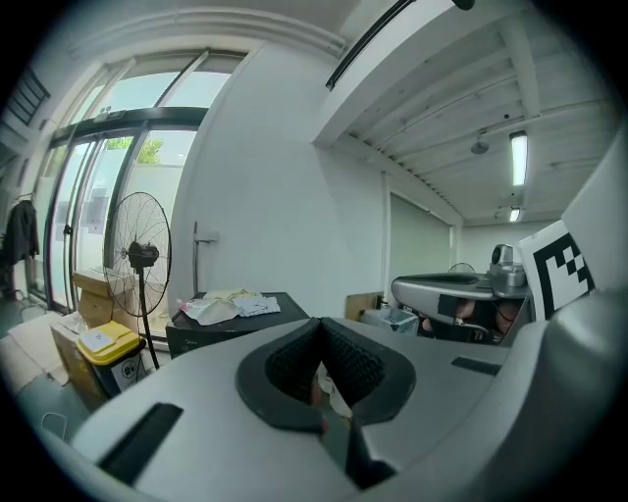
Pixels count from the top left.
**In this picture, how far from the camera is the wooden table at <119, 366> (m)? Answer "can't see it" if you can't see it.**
can't see it

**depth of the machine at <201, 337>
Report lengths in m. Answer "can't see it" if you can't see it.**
0.39

